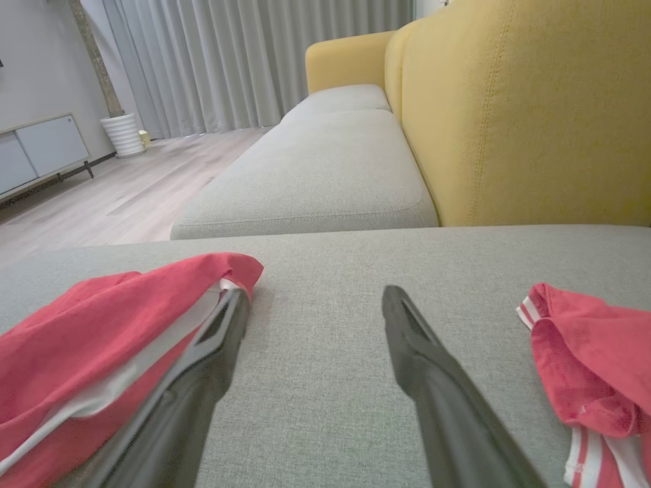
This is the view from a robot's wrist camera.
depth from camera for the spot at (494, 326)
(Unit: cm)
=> 27.4cm
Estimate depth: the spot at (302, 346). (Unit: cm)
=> 27.4cm
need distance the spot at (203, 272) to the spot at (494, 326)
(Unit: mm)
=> 244mm
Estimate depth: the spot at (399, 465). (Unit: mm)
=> 190mm
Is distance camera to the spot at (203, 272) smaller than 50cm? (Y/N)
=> Y
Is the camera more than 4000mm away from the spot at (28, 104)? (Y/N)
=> N
